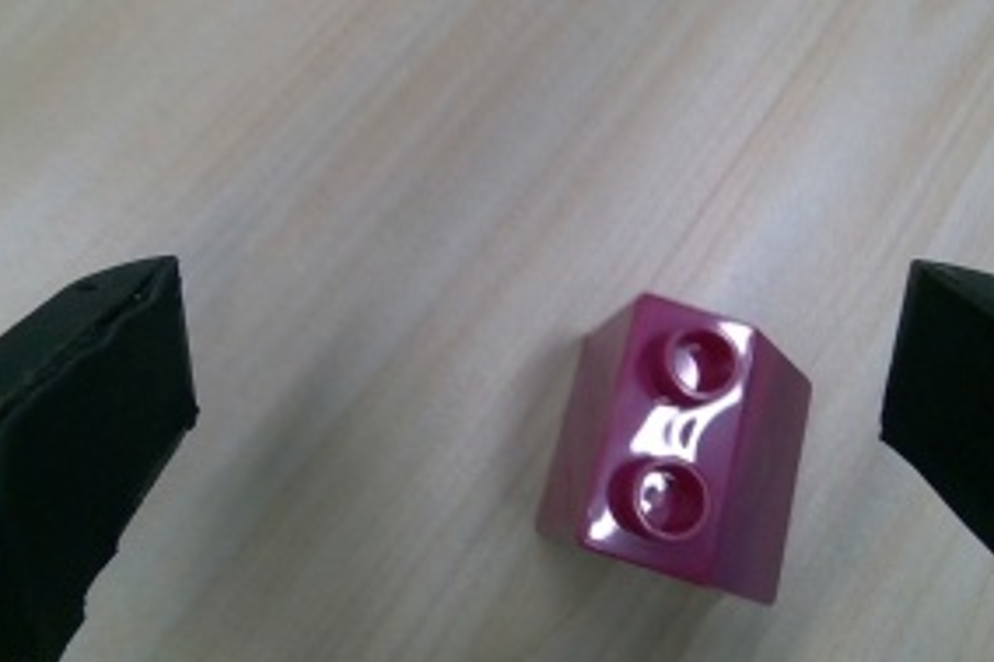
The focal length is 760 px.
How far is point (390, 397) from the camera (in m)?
0.119
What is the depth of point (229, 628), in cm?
10.8
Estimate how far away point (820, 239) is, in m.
0.131
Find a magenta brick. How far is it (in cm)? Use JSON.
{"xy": [673, 478], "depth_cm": 8.8}
